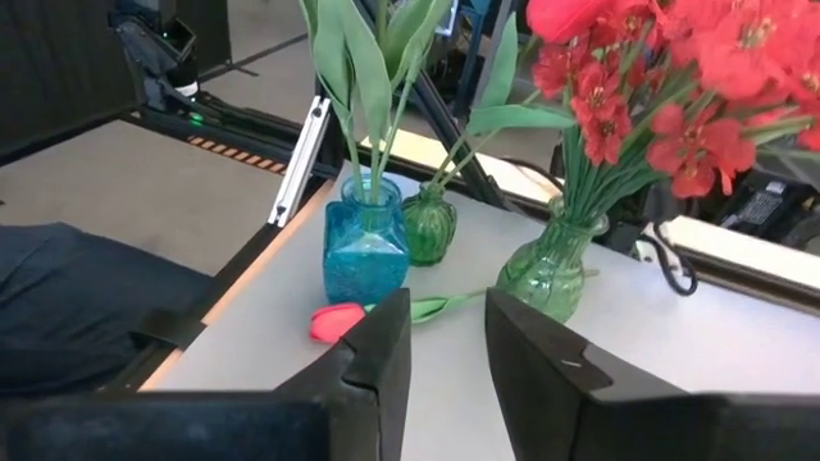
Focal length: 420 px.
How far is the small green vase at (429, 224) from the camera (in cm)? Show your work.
Actual size ≈ 8.4 cm
Opposite edges: (429, 187), (429, 265)
Size in the image = 265 - 187 = 78 px
Depth = focal length × actual size / size in the image = 420 × 8.4 / 78 = 45.2 cm
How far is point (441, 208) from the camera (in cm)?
42.5
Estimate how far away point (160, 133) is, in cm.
201.1
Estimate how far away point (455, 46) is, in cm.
245.6
